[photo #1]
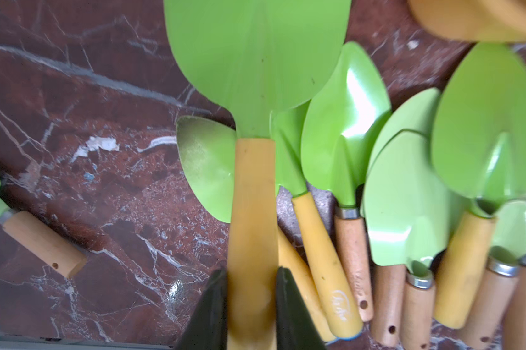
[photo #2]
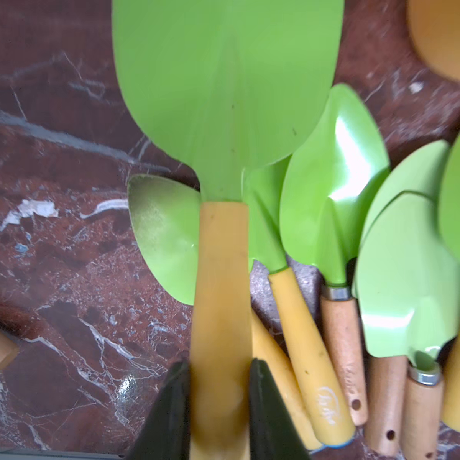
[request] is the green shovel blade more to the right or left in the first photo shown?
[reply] Right
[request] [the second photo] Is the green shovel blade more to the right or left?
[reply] Right
